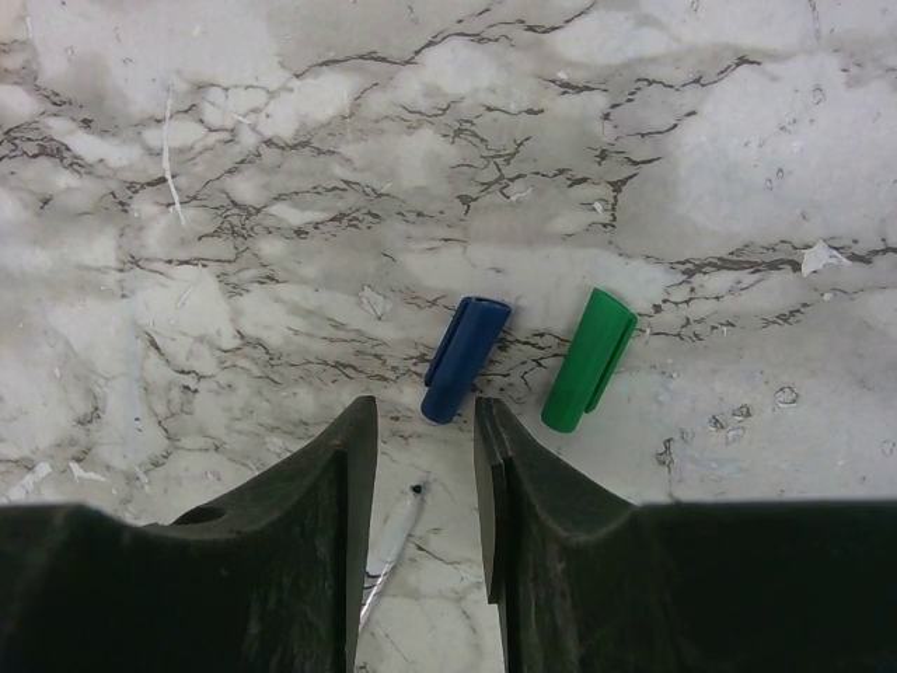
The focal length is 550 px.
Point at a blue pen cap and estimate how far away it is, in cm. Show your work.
Position in the image: (478, 323)
Endpoints: (427, 417), (490, 299)
Span in pixels = √((490 − 427)² + (417 − 299)²) = 134 px
Actual span ≈ 4.1 cm
Distance = focal length × actual span / span in pixels = 550 × 4.1 / 134 = 16.8 cm
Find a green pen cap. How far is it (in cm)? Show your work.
Position in the image: (606, 328)
Endpoints: (561, 431), (617, 301)
Span in pixels = √((617 − 561)² + (431 − 301)²) = 142 px
Actual span ≈ 4.0 cm
Distance = focal length × actual span / span in pixels = 550 × 4.0 / 142 = 15.5 cm
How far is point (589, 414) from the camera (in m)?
0.164
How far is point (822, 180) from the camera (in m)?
0.133
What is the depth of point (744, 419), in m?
0.153
